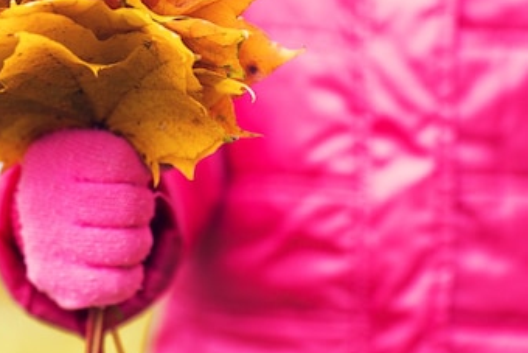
From the camera, how far is the bouquet of maple leaves near 56,14 (cm)? No need to be exact. -> Relative to the camera, the bouquet of maple leaves near 56,14 sits at a depth of 100 cm.
Tell me the distance from the viewpoint to the pink knitted glove near 84,216. Report lengths in cm. No need to be exact. -> The pink knitted glove near 84,216 sits 108 cm from the camera.
Of the surface at 446,72 and the surface at 193,16, which has the smaller depth? -> Of the surface at 446,72 and the surface at 193,16, the camera is closer to the surface at 193,16.
Distance of the surface at 359,118 from the lens (cm)? No need to be exact. -> From where the picture was taken, the surface at 359,118 is about 121 cm away.
Judging from the image, how far is the pink knitted glove near 84,216 from the bouquet of maple leaves near 56,14 (cm)? No need to be exact. -> Between the pink knitted glove near 84,216 and the bouquet of maple leaves near 56,14, the distance is 12 cm.
